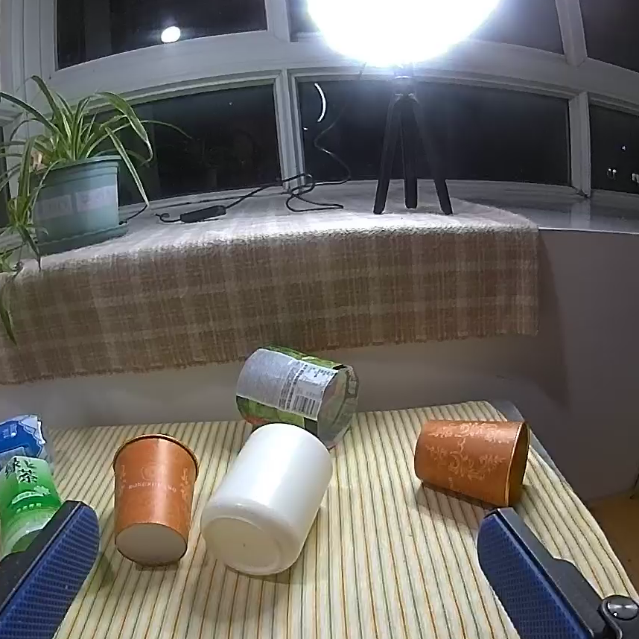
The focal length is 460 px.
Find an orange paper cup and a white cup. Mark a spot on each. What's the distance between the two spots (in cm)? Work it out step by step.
Orange paper cup: at (477, 459), depth ≈ 32.0 cm
White cup: at (258, 517), depth ≈ 27.5 cm
Offset across the image ≈ 16.4 cm
Depth offset = 32.0 − 27.5 = 4.5 cm
Distance = √(offset across the image² + depth offset²) = √(16.4² + 4.5²) = 17.0 cm
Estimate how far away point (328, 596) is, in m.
0.281
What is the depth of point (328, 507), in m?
0.365
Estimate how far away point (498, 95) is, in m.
1.044
